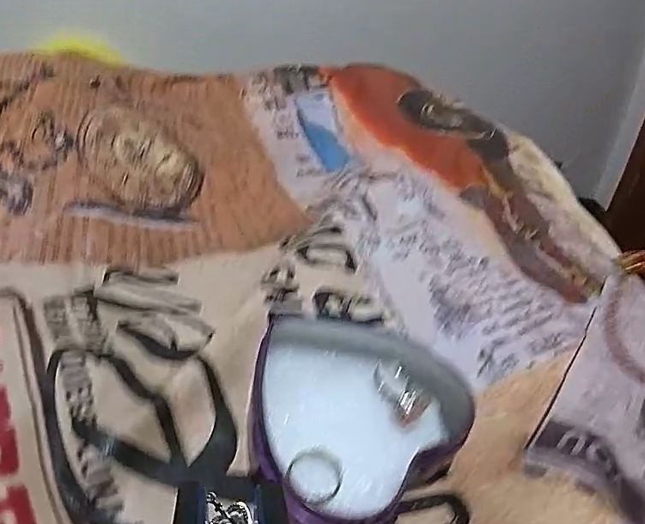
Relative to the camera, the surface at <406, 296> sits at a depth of 32.7 centimetres.
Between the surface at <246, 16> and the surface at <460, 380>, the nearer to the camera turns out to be the surface at <460, 380>.
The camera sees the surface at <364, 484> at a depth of 19.2 centimetres.
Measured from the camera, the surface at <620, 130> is 197.5 centimetres away.
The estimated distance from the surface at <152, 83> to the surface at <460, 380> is 54.0 centimetres.
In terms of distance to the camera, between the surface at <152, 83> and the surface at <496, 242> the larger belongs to the surface at <152, 83>.
